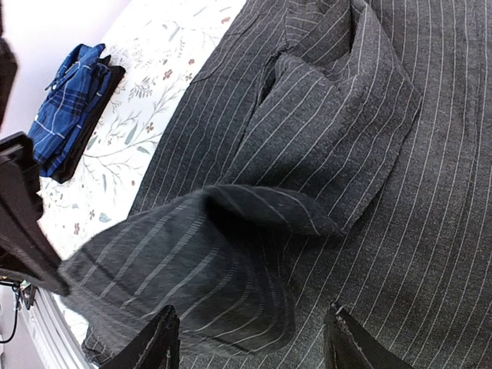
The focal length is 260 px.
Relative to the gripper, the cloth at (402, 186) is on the right.
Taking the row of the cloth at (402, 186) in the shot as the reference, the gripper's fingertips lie below it.
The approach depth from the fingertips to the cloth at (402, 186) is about 7.2 cm.
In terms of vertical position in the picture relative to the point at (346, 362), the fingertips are further up.
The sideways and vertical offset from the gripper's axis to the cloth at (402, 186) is 9.9 cm to the right and 2.2 cm up.
